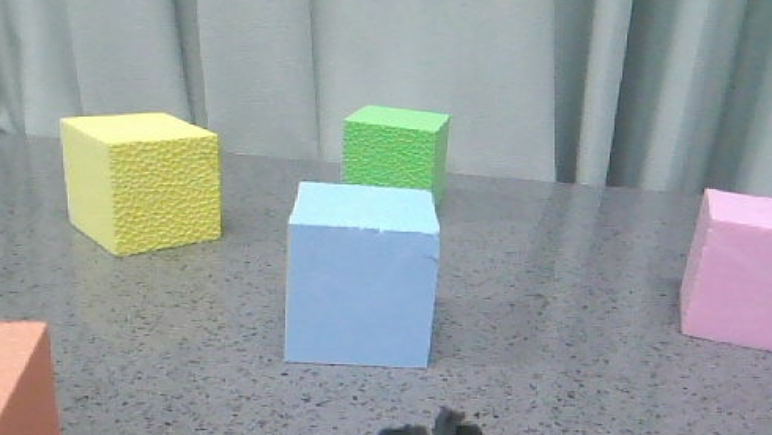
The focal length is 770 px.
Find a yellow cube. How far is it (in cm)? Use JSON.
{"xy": [141, 171], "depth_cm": 39.6}
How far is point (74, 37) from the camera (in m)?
0.59
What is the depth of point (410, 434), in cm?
11.6
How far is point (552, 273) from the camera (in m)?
0.44
